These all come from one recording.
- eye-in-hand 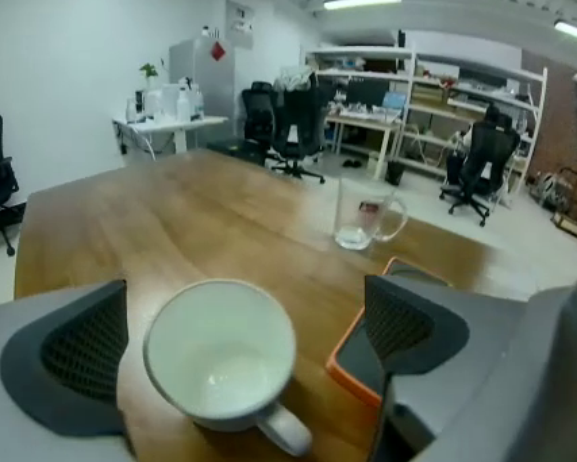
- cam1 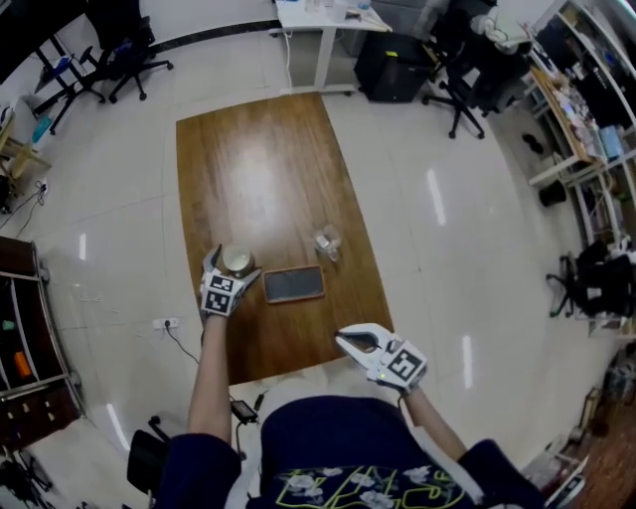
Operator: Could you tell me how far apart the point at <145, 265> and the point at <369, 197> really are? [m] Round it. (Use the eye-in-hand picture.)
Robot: 0.3
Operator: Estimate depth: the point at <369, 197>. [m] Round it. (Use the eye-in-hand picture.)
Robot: 0.3
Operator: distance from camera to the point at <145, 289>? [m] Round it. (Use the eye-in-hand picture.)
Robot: 0.2
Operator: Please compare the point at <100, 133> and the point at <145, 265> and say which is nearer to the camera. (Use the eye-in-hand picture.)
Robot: point at <145, 265>
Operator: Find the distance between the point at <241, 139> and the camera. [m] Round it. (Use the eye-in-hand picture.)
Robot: 1.8
